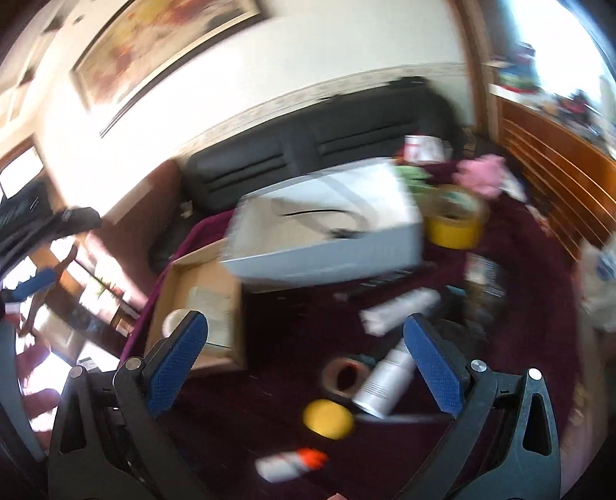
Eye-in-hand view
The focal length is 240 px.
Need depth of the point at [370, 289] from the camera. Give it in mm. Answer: About 329mm.
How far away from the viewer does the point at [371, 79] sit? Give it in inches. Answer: About 46.3in.
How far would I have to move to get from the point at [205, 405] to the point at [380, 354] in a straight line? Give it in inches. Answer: About 10.3in.
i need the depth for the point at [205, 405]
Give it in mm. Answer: About 276mm.
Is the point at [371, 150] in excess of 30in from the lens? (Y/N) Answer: Y.
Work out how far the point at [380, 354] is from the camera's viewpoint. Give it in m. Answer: About 0.254m.
